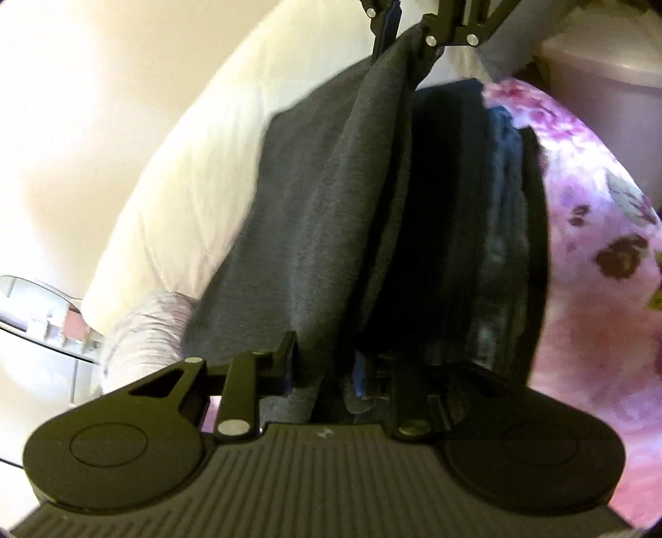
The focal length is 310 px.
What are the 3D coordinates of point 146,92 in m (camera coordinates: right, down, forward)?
(-0.331, -0.322, 0.396)

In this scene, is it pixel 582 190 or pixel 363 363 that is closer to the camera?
pixel 363 363

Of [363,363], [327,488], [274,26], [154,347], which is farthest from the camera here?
[154,347]

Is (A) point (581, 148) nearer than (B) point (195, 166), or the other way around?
(A) point (581, 148)

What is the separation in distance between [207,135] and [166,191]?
13.8cm

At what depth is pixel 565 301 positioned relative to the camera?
211 millimetres

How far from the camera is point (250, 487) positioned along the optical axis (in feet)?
0.148

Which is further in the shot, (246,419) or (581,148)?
(581,148)

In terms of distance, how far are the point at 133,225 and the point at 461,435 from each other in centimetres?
68.4

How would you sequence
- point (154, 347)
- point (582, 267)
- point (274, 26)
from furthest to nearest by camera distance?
point (154, 347), point (274, 26), point (582, 267)

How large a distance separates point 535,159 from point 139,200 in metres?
0.653

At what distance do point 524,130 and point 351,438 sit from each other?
33.7 cm

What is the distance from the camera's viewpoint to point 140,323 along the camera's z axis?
24.23 inches

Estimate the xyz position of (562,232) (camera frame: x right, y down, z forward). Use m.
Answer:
(0.212, -0.041, 0.230)

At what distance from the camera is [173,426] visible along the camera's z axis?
5.8cm

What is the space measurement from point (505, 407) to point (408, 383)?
0.028 metres

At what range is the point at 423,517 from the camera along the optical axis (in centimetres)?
3.8

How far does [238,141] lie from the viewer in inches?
18.10

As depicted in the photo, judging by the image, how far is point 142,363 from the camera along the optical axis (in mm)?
553

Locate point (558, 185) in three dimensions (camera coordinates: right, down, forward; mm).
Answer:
(226, -92, 243)

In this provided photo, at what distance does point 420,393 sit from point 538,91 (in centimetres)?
41.6

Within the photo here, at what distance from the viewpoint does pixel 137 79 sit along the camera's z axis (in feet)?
1.209

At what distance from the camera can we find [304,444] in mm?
58
